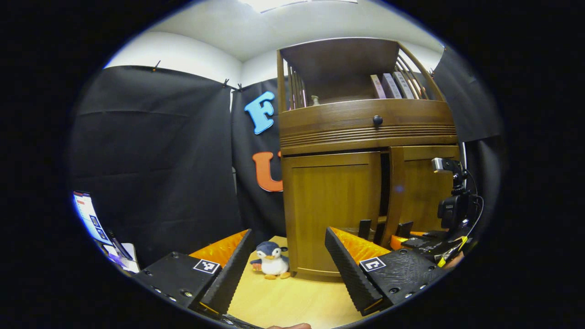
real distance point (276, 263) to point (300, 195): 36 cm
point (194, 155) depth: 71 cm
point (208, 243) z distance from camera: 68 cm
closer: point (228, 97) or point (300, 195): Point (300, 195)
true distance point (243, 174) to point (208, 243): 58 cm
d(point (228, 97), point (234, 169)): 62 cm
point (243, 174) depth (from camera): 94 cm
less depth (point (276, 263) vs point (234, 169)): Point (276, 263)
